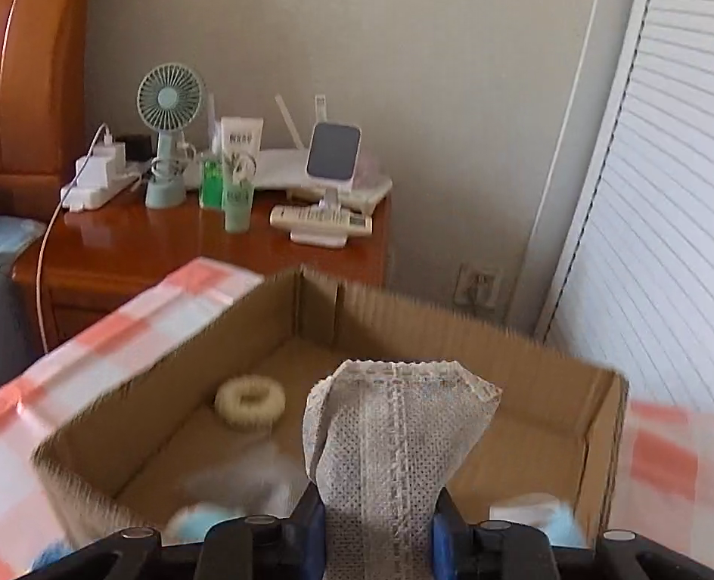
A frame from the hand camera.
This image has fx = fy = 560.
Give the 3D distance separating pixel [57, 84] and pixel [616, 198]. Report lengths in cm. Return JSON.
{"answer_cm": 86.4}
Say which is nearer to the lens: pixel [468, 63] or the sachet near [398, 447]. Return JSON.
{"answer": "sachet near [398, 447]"}
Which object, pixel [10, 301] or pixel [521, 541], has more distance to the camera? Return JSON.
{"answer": "pixel [10, 301]"}
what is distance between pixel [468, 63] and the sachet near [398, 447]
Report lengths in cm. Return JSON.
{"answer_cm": 88.2}
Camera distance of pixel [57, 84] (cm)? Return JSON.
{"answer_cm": 72.1}
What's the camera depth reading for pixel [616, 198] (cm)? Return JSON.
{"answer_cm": 80.2}
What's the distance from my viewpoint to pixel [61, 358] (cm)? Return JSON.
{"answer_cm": 40.4}
